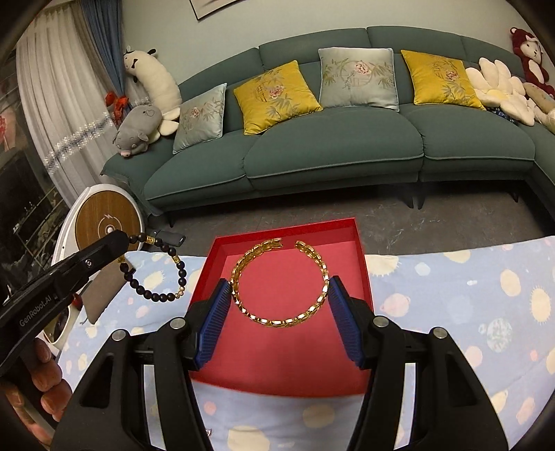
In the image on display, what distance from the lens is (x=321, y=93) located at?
0.96 m

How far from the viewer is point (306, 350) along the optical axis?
0.744 ft

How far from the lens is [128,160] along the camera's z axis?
1027mm

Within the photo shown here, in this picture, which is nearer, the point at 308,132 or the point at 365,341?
the point at 365,341

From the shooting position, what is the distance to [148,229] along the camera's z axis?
1.27m

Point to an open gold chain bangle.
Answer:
(281, 323)

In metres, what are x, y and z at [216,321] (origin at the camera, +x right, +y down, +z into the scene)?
(-0.028, 0.044, 0.089)

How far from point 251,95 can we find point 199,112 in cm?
34.5

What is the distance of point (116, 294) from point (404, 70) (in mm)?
1535

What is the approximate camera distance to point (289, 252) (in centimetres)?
35.4

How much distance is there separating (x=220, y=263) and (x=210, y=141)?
973 mm

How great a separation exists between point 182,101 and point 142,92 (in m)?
0.52

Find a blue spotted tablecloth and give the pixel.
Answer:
(468, 288)

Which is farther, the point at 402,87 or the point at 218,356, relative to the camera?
the point at 402,87

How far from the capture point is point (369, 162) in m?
0.67

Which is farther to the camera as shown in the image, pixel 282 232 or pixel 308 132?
pixel 308 132

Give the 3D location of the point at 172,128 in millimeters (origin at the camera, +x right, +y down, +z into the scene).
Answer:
(-723, -659, 1231)

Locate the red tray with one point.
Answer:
[361, 274]

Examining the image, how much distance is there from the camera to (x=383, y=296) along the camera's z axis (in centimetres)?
24.6

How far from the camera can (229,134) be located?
112.3 centimetres
